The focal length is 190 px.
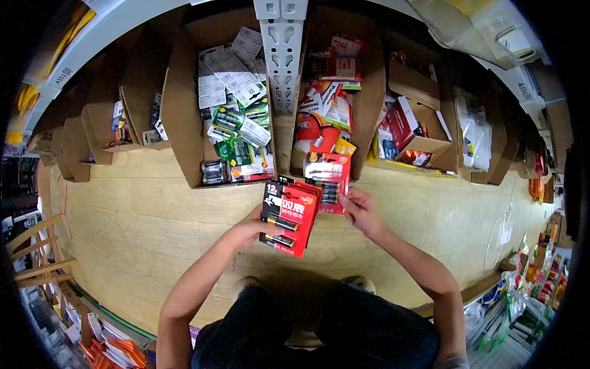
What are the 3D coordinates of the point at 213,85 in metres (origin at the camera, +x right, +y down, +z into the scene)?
(-0.199, -0.276, 0.404)

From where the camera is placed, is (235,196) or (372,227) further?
(235,196)

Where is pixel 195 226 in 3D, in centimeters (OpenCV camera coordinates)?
(-27.8, 10.1, 49.7)

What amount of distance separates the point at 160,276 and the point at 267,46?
72.7 cm

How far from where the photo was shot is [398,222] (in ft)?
1.682

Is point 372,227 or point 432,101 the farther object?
point 432,101

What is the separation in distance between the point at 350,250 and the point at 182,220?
504 millimetres

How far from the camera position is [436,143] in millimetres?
390

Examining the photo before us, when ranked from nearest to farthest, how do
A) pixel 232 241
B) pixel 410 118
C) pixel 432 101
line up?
pixel 232 241
pixel 410 118
pixel 432 101

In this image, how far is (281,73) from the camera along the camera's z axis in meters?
0.267

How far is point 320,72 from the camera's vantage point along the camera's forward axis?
42.9 centimetres

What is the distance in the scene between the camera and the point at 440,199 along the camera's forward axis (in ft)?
1.681

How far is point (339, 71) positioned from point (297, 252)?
1.444 feet

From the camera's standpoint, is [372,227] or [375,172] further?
[375,172]

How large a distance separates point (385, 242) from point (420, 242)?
0.338 meters

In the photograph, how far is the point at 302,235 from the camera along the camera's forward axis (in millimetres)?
294

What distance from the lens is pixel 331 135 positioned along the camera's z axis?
0.409 meters

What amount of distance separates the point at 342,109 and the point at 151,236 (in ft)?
2.327

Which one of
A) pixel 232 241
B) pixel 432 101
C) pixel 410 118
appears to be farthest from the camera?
pixel 432 101

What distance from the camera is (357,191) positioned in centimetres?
34.8

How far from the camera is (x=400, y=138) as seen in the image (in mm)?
418

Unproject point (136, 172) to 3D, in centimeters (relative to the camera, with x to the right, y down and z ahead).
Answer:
(-53.4, -6.7, 49.3)

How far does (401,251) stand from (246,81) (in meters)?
0.505
